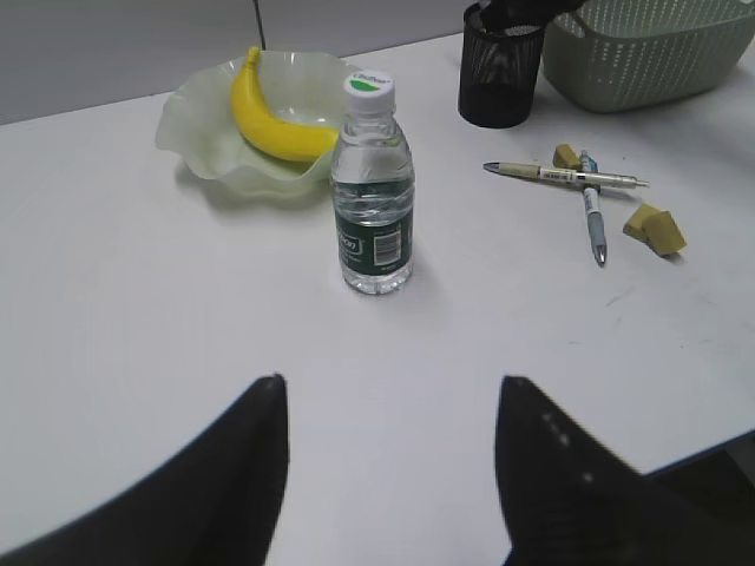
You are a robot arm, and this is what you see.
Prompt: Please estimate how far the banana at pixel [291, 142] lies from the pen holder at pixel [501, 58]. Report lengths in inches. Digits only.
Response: 8.4

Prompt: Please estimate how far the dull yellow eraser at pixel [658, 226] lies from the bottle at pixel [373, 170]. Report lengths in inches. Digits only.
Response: 9.6

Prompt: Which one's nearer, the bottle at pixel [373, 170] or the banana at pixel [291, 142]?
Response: bottle

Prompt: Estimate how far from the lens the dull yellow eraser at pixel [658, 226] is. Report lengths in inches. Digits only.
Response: 18.1

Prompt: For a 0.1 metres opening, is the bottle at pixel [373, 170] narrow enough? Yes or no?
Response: yes

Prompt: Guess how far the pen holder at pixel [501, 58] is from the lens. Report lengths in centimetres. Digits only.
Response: 54.9

